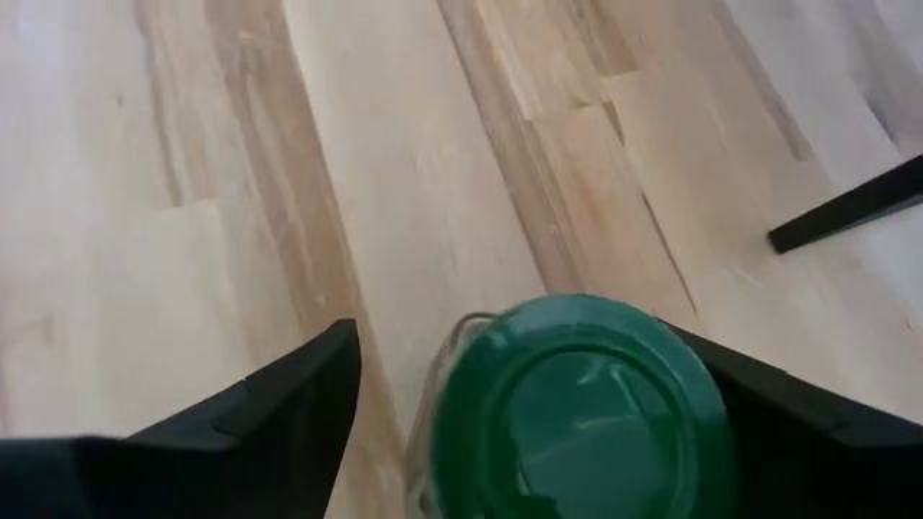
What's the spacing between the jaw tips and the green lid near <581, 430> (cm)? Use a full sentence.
The distance from the fingertips to the green lid near <581, 430> is 4.5 cm.

